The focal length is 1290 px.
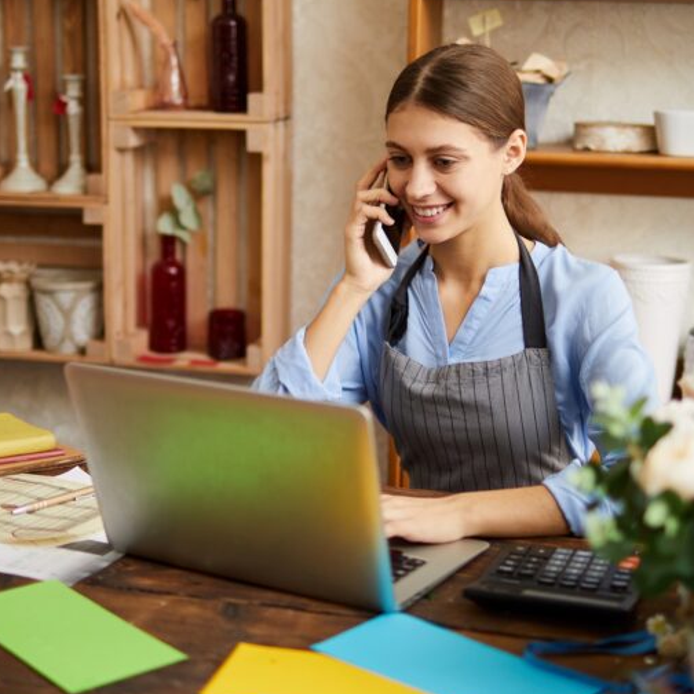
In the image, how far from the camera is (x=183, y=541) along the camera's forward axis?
4.76ft

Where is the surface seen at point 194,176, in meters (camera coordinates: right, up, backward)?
(-0.42, 0.46, -3.51)

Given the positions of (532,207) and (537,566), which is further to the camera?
(532,207)

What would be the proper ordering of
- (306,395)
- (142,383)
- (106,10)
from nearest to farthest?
(142,383) → (306,395) → (106,10)

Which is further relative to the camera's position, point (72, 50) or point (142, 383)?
point (72, 50)

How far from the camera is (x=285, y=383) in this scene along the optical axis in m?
2.07

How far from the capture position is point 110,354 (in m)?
3.41

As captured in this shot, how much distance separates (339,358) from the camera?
85.6 inches

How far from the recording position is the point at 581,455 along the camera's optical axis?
2089 mm

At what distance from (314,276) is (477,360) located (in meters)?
1.48

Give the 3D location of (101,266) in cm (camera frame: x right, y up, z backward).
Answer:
(-70, 23, -365)

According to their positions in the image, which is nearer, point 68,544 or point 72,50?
point 68,544

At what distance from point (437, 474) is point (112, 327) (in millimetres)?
1514

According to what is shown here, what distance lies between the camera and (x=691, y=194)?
322 cm

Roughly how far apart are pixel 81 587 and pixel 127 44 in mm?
2252

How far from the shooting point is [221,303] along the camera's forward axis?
3.57 m

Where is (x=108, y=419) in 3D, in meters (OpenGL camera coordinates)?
(-0.26, -0.08, -1.41)

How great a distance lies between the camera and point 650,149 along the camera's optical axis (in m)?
3.04

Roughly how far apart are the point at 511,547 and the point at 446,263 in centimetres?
72

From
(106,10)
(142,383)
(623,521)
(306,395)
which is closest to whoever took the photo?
(623,521)

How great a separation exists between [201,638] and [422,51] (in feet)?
6.65

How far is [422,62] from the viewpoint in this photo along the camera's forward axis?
2060 mm

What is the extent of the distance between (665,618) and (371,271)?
98 centimetres
